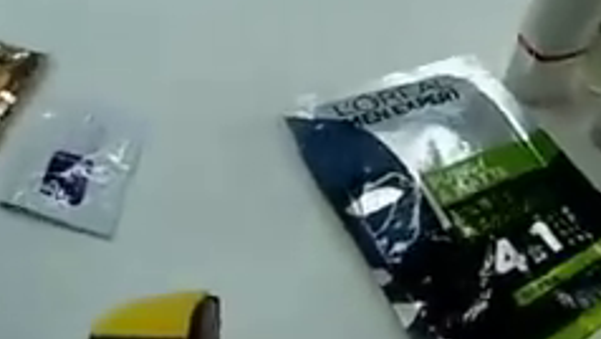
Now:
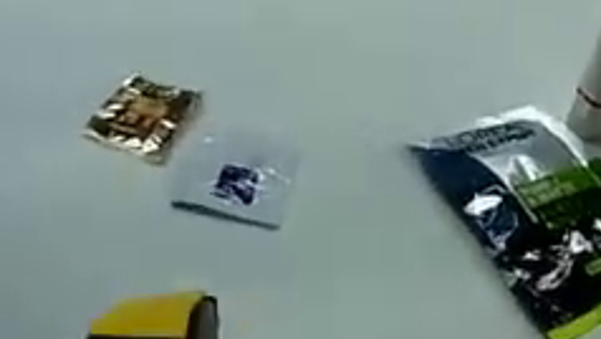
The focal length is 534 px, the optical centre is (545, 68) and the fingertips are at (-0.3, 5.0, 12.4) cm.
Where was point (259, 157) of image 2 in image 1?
[98, 138]
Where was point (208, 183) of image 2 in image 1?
[37, 175]
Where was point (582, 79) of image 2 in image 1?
[523, 23]
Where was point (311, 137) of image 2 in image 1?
[169, 106]
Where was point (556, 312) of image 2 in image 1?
out of view
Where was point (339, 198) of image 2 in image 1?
[190, 194]
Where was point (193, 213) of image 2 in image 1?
[17, 216]
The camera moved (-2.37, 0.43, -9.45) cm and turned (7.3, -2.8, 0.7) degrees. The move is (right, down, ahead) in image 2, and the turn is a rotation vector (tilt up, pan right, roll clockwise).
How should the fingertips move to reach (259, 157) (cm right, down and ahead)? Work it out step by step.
In image 1: (98, 138)
Lens distortion: too large to triangulate
Estimated depth: about 27.1 cm
Right of the camera: about -16.4 cm
Down from the camera: about 5.1 cm
From the fingertips = (right, down, depth) - fingertips = (-16.4, 5.1, 27.1) - (-0.3, 5.0, 12.4) = (-16.1, 0.1, 14.7) cm
Between the fingers? no
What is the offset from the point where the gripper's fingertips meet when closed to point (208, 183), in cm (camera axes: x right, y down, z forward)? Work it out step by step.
In image 1: (37, 175)
Lens distortion: too large to triangulate
Estimated depth: about 24.1 cm
Right of the camera: about -18.2 cm
Down from the camera: about 6.2 cm
From the fingertips = (right, down, depth) - fingertips = (-18.2, 6.2, 24.1) - (-0.3, 5.0, 12.4) = (-17.9, 1.2, 11.7) cm
Between the fingers? no
